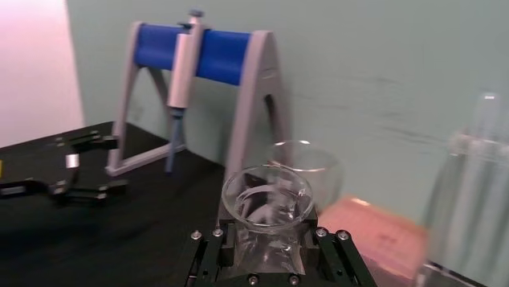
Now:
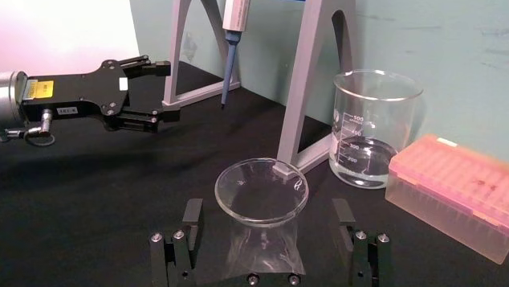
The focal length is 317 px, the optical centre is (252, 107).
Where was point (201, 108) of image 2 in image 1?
[146, 173]
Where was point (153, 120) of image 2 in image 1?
[101, 196]
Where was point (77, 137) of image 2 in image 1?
[14, 209]
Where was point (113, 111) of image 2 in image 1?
[61, 189]
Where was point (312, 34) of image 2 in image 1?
[246, 115]
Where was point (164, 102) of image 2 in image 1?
[109, 168]
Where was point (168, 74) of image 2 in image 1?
[116, 147]
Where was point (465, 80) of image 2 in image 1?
[370, 150]
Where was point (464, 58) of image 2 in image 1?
[368, 132]
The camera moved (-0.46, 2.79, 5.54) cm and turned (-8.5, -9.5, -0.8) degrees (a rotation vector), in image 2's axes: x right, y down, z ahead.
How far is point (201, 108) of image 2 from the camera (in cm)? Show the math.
Match in image 1: (146, 173)
Lens distortion: small
Corrected for the turn = (146, 173) rotated by (8.5, 9.5, 0.8) degrees = (203, 122)
Shift in y = 122 - 108 = 14 px
Pixels from centre = 122 - 107 = 15 px
Depth = (focal length × move down - pixels from centre × move ahead) / shift = (317 × 2.79 - 15 × 5.54) / 14 = (884.43 - 83.1) / 14 = 801.33 / 14 = 57.2 cm
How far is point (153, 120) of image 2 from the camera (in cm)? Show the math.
Match in image 1: (101, 196)
Lens distortion: small
Corrected for the turn = (101, 196) rotated by (8.5, 9.5, 0.8) degrees = (164, 142)
Shift in y = 142 - 120 = 22 px
Pixels from centre = 142 - 107 = 35 px
Depth = (focal length × move down - pixels from centre × move ahead) / shift = (317 × 2.79 - 35 × 5.54) / 22 = (884.43 - 193.9) / 22 = 690.53 / 22 = 31.4 cm
